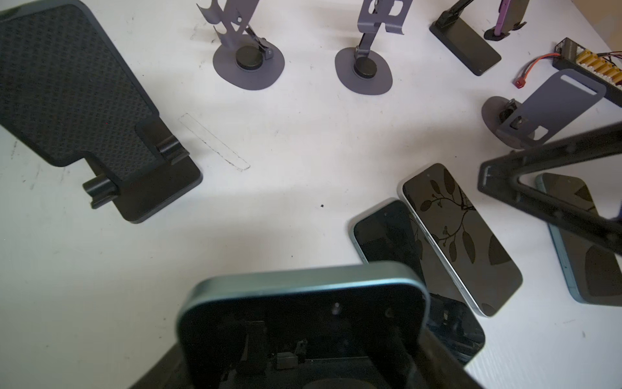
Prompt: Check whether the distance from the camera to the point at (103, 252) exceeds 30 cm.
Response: No

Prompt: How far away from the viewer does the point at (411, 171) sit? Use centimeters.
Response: 25.8 cm

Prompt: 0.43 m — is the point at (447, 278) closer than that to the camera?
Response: Yes

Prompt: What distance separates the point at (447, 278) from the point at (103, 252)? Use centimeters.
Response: 30.6 cm

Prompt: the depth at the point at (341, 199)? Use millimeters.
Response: 230 mm

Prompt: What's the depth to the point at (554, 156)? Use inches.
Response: 3.7 in

